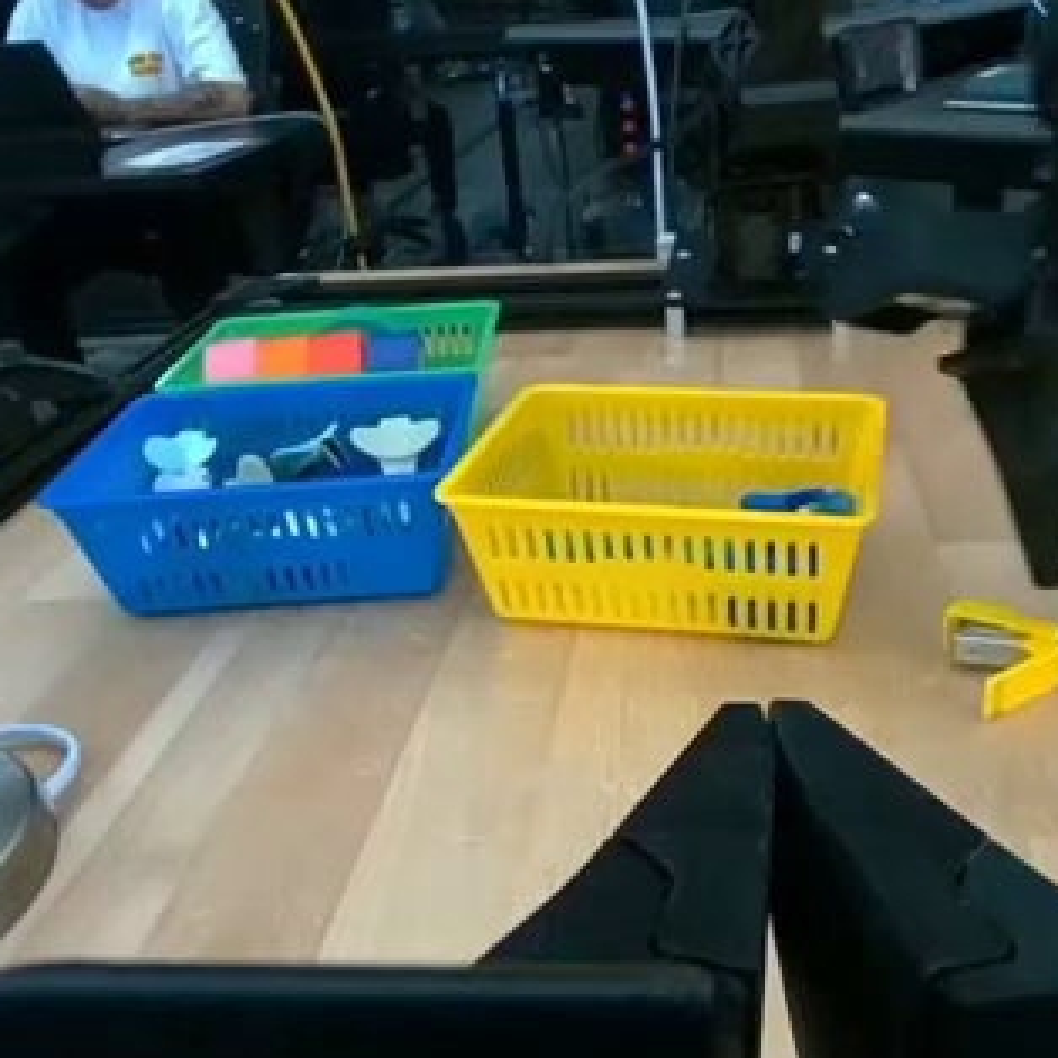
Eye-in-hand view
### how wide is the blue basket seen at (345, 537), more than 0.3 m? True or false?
false

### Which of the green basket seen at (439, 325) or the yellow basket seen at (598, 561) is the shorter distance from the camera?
yellow basket

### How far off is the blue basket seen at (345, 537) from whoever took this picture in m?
0.408

